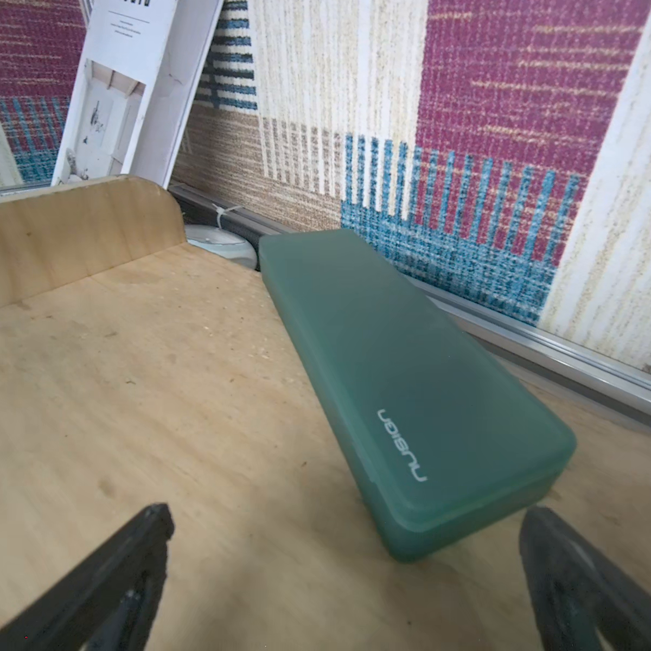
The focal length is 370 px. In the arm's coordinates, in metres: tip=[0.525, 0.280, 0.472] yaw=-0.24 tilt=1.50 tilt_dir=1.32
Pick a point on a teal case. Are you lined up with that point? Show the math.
Teal case: at (457, 448)
Going straight down, the gripper lands at: (344, 586)
Error right in the picture ≈ 0.035 m
Error up in the picture ≈ 0.028 m
Picture right, in the arm's axes = (cos(yaw), sin(yaw)) = (cos(-0.24), sin(-0.24)) = (0.971, -0.238)
Picture up, in the arm's axes = (-sin(yaw), cos(yaw)) = (0.238, 0.971)
Move = error right × picture right + error up × picture up = 0.035 × (0.971, -0.238) + 0.028 × (0.238, 0.971) = (0.041, 0.019) m
New position = tip + move = (0.525, 0.280) + (0.041, 0.019) = (0.566, 0.299) m
Distance to move = √(0.041² + 0.019²) = 0.045 m
Lined up (within 0.02 m)? 0.045 ≥ 0.02, so no
